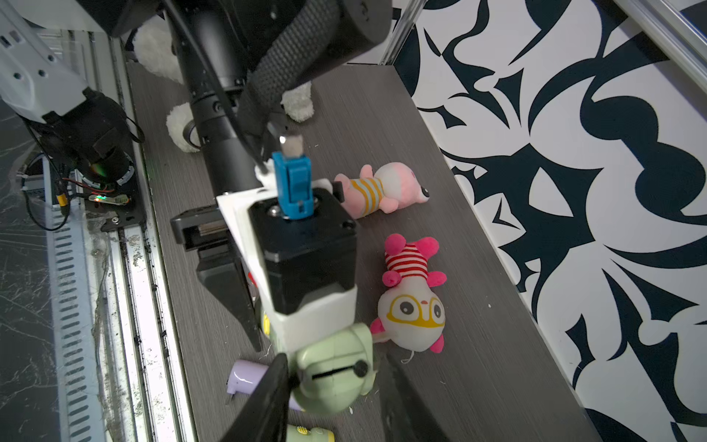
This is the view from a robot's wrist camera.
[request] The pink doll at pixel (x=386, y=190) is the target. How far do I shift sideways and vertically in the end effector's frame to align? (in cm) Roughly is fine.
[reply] right by 9 / down by 8
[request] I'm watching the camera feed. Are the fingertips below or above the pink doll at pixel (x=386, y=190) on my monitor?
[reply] below
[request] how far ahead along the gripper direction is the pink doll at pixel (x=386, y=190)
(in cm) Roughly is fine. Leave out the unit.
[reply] 42
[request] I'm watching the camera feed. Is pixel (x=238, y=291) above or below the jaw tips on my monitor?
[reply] above
